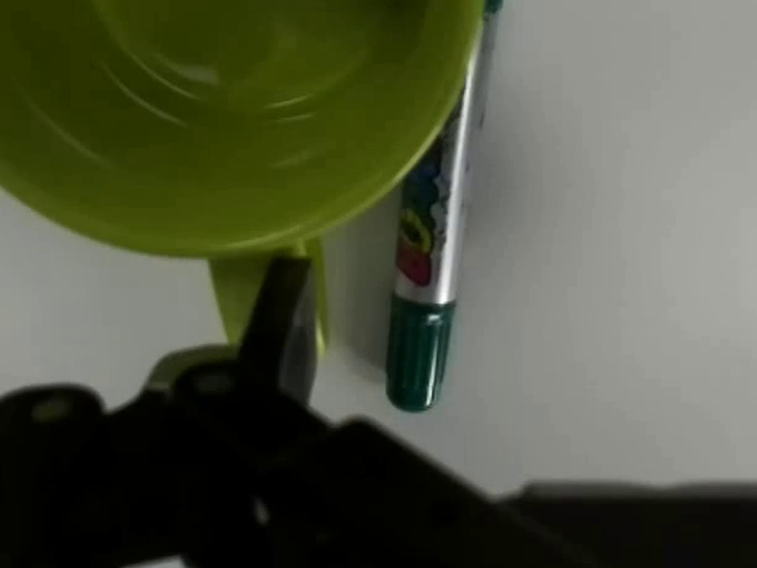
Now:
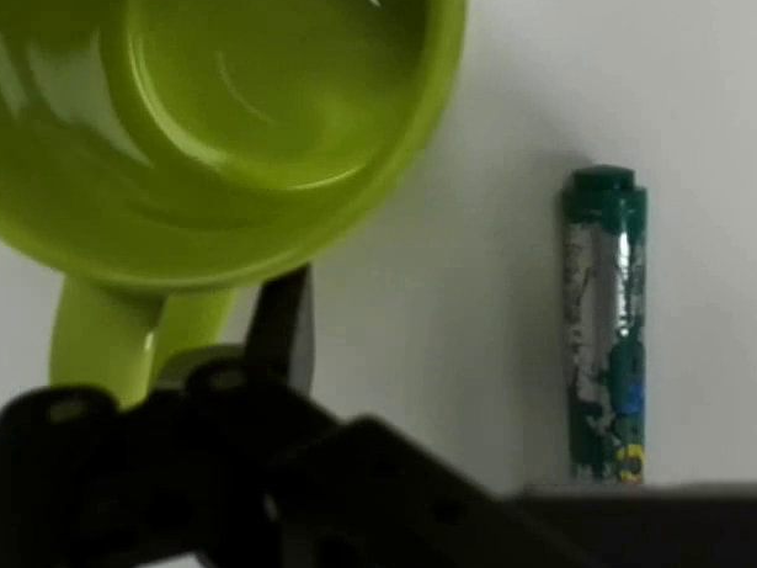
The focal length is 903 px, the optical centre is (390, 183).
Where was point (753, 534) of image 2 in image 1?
on the gripper
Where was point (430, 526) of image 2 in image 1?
on the gripper
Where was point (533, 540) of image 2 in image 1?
on the gripper
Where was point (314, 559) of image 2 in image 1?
on the gripper
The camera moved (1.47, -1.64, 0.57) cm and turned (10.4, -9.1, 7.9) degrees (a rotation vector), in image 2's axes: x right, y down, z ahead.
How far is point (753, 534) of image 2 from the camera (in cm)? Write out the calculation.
Match in image 1: it moves with the camera, so can't triangulate
Depth ≈ 9.1 cm
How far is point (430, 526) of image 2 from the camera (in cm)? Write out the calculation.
Match in image 1: it moves with the camera, so can't triangulate
Depth ≈ 8.3 cm
